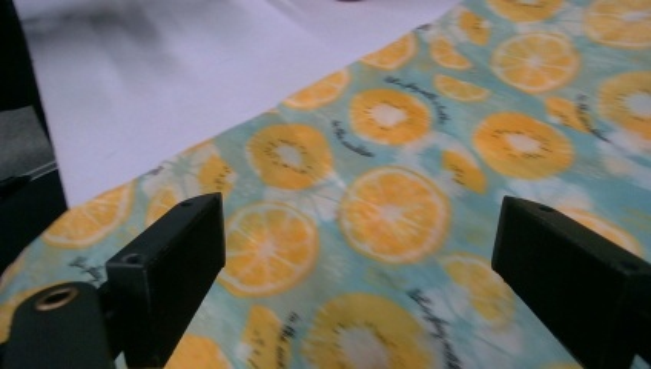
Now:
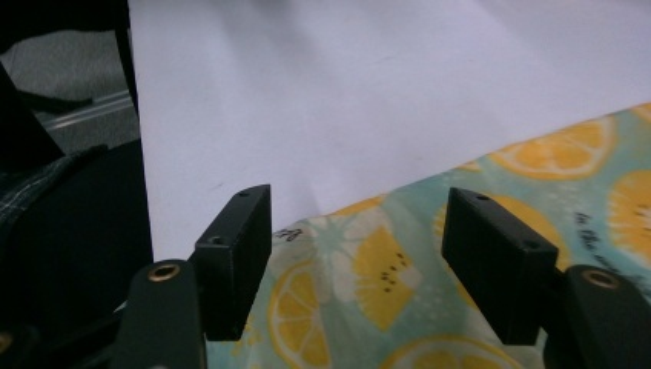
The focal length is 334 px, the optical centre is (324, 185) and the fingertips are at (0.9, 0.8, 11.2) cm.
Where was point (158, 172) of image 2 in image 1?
[67, 157]
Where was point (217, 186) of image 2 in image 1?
[112, 154]
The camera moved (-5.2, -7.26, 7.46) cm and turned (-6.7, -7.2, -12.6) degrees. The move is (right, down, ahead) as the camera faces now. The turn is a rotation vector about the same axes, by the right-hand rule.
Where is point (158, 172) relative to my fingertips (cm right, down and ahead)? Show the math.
Same point in image 1: (67, 157)
Lens distortion: small
Without the rotation = (67, 157) rotated by (6.7, 7.2, 12.6) degrees = (138, 73)
Shift in y = 73 - 172 = -99 px
Pixels from centre = 73 - 185 = -112 px
Depth = (focal length * move down - pixels from centre * move ahead) / shift = (334 * (-7.26) - (-112) * 7.46) / (-99) = (-2424.84 - (-835.52)) / (-99) = -1589.32 / (-99) = 16.1 cm
Right of the camera = (x - centre x) * depth / focal length = (158 - 324) * 16.1 / 334 = -8.0 cm
Down from the camera = (y - centre y) * depth / focal length = (172 - 185) * 16.1 / 334 = -0.6 cm
From the fingertips = (right, down, depth) - fingertips = (-8.0, -0.6, 16.1) - (0.9, 0.8, 11.2) = (-8.9, -1.4, 4.9) cm
Is that point where the fingertips would close? no
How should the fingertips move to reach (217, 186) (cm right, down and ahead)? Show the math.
Same point in image 1: (112, 154)
Lens distortion: small
Without the rotation = (112, 154) rotated by (6.7, 7.2, 12.6) degrees = (177, 78)
Shift in y = 78 - 186 = -108 px
Pixels from centre = 78 - 185 = -107 px
Depth = (focal length * move down - pixels from centre * move ahead) / shift = (334 * (-7.26) - (-107) * 7.46) / (-108) = (-2424.84 - (-798.22)) / (-108) = -1626.62 / (-108) = 15.1 cm
Right of the camera = (x - centre x) * depth / focal length = (217 - 324) * 15.1 / 334 = -4.8 cm
Down from the camera = (y - centre y) * depth / focal length = (186 - 185) * 15.1 / 334 = 0.0 cm
From the fingertips = (right, down, depth) - fingertips = (-4.8, 0.0, 15.1) - (0.9, 0.8, 11.2) = (-5.7, -0.8, 3.9) cm
Is that point where the fingertips would close? no
